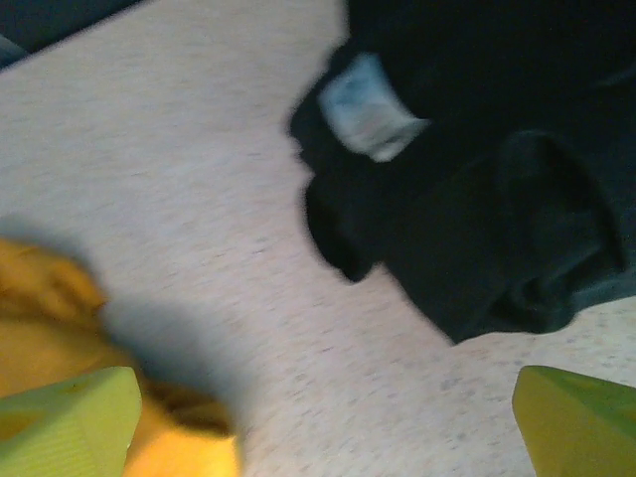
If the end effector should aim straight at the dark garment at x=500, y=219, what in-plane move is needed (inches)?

2.9 inches to the right / 0.4 inches up

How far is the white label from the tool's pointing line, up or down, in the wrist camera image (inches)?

1.9 inches up

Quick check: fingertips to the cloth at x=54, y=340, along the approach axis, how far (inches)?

6.2 inches

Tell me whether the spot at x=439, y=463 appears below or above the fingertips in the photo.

Below

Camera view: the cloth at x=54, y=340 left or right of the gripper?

Left

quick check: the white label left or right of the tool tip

Right

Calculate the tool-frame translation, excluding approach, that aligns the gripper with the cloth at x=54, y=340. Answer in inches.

7.9 inches to the left / 4.8 inches down

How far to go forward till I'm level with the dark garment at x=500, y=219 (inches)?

3.2 inches

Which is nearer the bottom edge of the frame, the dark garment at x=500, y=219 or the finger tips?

The finger tips

